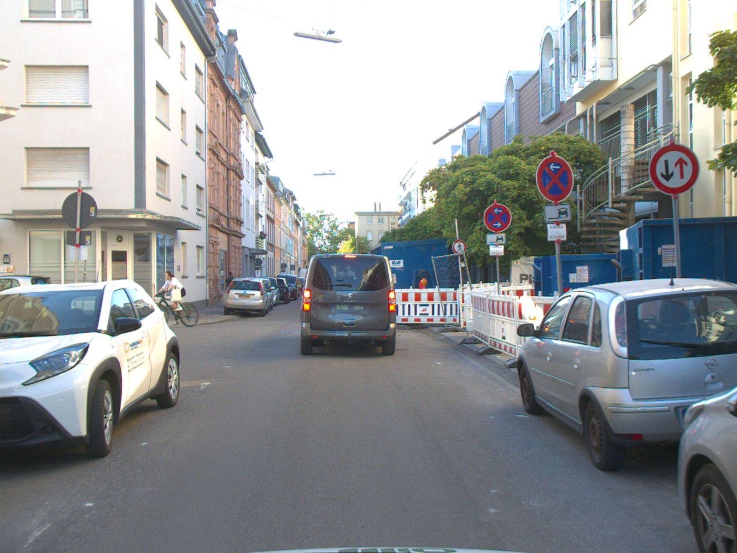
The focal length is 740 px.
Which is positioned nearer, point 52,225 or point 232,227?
point 52,225

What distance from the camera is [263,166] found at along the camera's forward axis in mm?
70571

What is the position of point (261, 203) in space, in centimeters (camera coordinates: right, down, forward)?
(-986, -642, 6837)

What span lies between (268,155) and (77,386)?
6431 cm

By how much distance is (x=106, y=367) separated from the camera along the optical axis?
6580 millimetres

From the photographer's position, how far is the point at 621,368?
5.76 meters

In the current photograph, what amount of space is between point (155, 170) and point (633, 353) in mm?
24074

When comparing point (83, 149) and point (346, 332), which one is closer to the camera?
point (346, 332)

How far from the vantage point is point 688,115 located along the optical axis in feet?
72.3

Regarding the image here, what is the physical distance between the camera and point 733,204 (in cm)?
1925

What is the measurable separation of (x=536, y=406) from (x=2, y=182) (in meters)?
22.6

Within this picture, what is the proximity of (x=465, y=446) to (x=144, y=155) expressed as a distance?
70.8ft

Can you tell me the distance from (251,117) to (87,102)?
29.8 m

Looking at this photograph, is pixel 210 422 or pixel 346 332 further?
pixel 346 332

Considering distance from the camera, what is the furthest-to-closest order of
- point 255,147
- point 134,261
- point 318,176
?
point 255,147 > point 318,176 > point 134,261

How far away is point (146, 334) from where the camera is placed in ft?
26.1

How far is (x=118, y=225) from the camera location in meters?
25.5

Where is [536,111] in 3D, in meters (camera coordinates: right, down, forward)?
(8.49, -7.94, 37.61)

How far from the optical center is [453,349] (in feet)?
54.1

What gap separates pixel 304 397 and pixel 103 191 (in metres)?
18.7

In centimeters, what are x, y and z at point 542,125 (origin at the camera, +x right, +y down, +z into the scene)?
(839, -692, 3589)

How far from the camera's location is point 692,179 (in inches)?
353

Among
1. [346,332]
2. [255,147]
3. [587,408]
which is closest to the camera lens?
[587,408]
